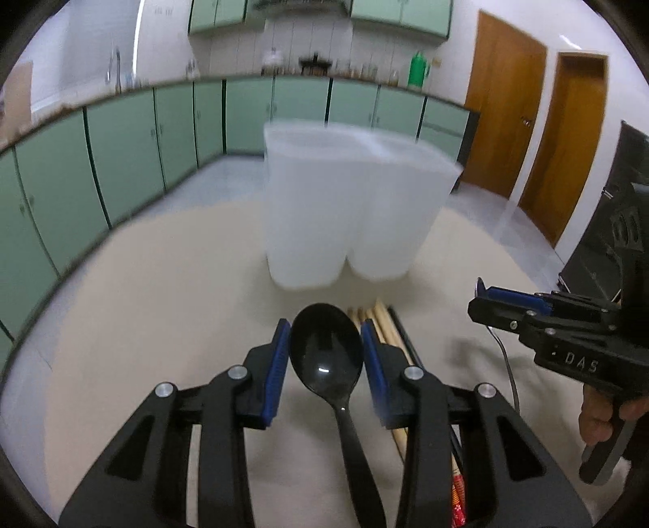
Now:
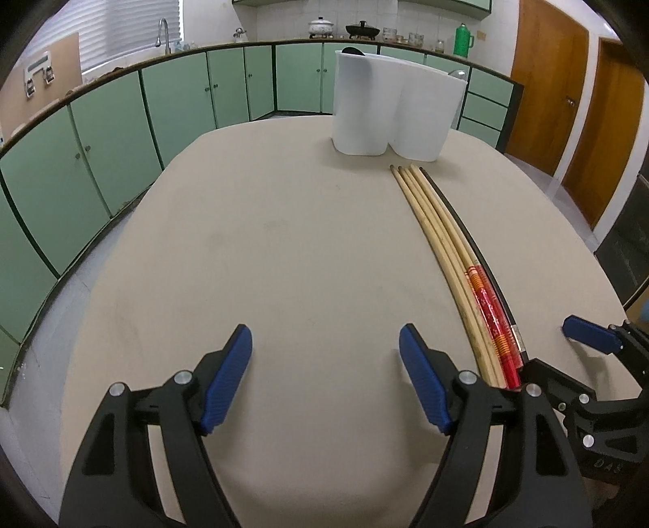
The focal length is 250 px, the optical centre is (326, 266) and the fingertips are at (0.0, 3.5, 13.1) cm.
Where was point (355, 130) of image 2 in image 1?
[300, 254]
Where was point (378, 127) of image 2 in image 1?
[331, 247]
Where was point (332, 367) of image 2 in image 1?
out of view
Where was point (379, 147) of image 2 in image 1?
[331, 271]
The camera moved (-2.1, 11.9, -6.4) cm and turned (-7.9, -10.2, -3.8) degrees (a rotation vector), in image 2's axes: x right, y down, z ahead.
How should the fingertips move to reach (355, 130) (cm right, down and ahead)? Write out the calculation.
Same point in image 1: (300, 254)
Lens distortion: too large to triangulate
Estimated depth: about 25.1 cm
Right of the camera: about 3.3 cm
Down from the camera: about -15.3 cm
Offset = (right, down, depth) - fingertips = (3.3, -15.3, 25.1) - (0.0, 3.5, 13.1) = (3.3, -18.8, 12.0) cm
If I closed now, would that point be between the fingertips? no
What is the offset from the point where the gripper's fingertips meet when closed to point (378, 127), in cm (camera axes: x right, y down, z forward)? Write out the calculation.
Same point in image 1: (331, 247)
Lens distortion: too large to triangulate
Estimated depth: about 24.9 cm
Right of the camera: about 5.9 cm
Down from the camera: about -15.7 cm
Offset = (right, down, depth) - fingertips = (5.9, -15.7, 24.9) - (0.0, 3.5, 13.1) = (5.9, -19.2, 11.8) cm
If I closed now, would that point be between the fingertips? no
